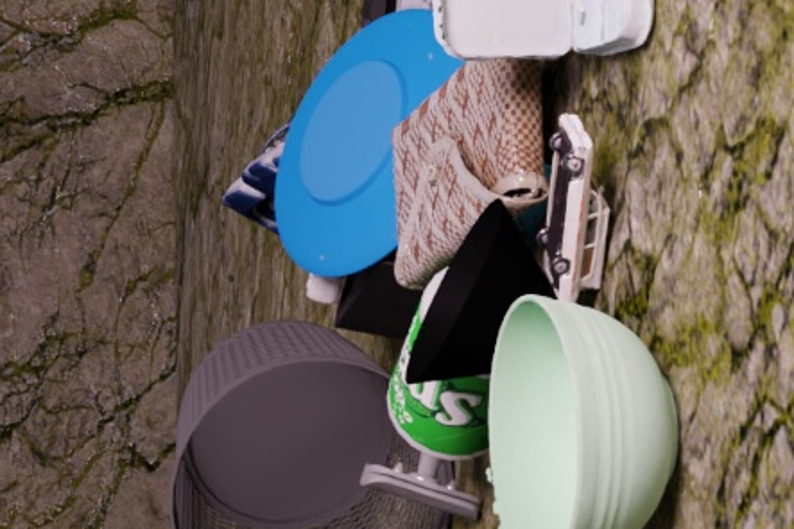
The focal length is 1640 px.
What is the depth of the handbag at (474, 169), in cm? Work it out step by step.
Edges: (540, 63), (399, 283)
Actual size ≈ 17.4 cm
Size in pixels = √((540 - 399)² + (283 - 63)²) = 261 px
Depth = focal length · actual size / size in pixels = 1640 · 17.4 / 261 = 109.3 cm
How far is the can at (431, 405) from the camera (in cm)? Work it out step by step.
Edges: (443, 269), (438, 458)
Actual size ≈ 12.7 cm
Size in pixels = √((443 - 438)² + (458 - 269)²) = 189 px
Depth = focal length · actual size / size in pixels = 1640 · 12.7 / 189 = 110.2 cm
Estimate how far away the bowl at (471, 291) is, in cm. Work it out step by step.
Edges: (513, 215), (406, 383)
Actual size ≈ 11.9 cm
Size in pixels = √((513 - 406)² + (383 - 215)²) = 199 px
Depth = focal length · actual size / size in pixels = 1640 · 11.9 / 199 = 98.1 cm
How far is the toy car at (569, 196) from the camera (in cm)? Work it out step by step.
Edges: (580, 118), (558, 299)
Actual size ≈ 10.7 cm
Size in pixels = √((580 - 558)² + (299 - 118)²) = 182 px
Depth = focal length · actual size / size in pixels = 1640 · 10.7 / 182 = 96.4 cm
